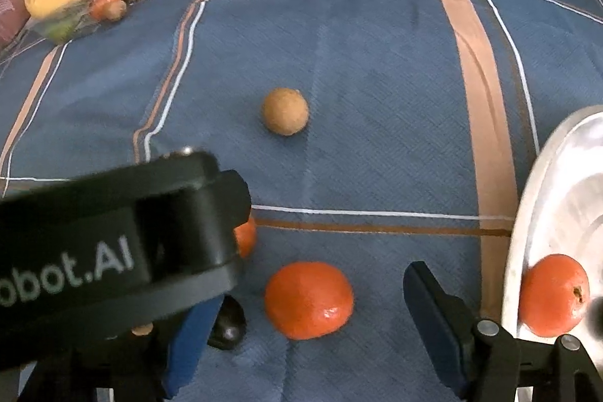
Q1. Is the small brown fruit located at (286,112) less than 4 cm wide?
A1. Yes.

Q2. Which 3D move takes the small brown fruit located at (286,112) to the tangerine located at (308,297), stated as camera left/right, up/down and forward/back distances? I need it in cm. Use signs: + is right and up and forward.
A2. +1.2, -8.3, -4.3

